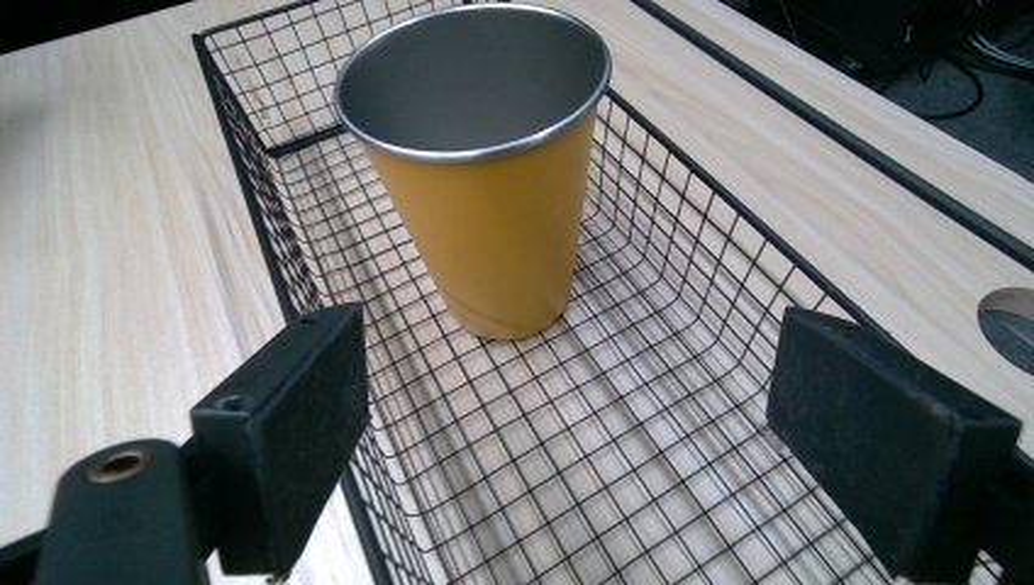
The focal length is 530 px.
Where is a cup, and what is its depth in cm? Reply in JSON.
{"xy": [469, 91], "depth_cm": 20.7}
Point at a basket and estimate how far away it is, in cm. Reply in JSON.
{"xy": [571, 457], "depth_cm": 20.7}
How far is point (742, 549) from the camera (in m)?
0.185
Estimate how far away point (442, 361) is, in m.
0.234
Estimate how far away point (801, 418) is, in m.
0.086
